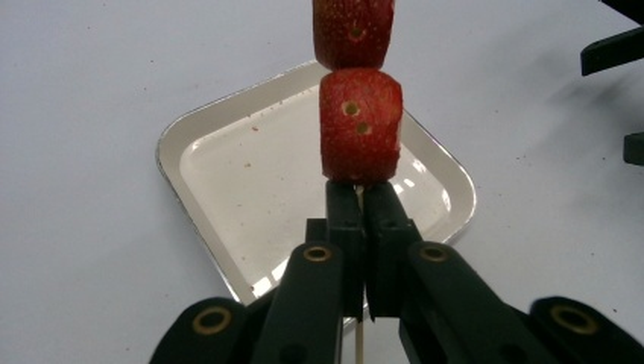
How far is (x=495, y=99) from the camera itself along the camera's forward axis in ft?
0.871

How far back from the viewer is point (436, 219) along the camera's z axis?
20.1 centimetres

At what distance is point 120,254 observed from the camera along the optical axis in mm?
171

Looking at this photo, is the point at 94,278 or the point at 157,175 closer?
the point at 94,278

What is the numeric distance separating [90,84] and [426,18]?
0.287m

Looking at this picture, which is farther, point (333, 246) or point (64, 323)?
point (64, 323)

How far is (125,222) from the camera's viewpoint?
180 mm

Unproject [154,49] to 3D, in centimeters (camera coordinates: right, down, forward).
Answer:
(-12.6, -10.0, 24.7)

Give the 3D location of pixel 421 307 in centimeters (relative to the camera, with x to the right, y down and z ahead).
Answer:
(1.9, 2.4, 6.3)

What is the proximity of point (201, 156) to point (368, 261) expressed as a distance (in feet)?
0.502

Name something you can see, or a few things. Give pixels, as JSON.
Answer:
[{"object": "thin wooden skewer", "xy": [360, 345]}]

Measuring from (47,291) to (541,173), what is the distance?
30.5 centimetres

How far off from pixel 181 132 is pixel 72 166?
0.218ft

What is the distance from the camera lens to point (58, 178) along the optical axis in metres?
0.188

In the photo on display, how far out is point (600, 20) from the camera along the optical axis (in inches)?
13.66

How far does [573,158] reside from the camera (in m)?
0.243

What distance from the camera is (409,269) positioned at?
6.8 centimetres

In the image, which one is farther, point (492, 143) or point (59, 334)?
point (492, 143)
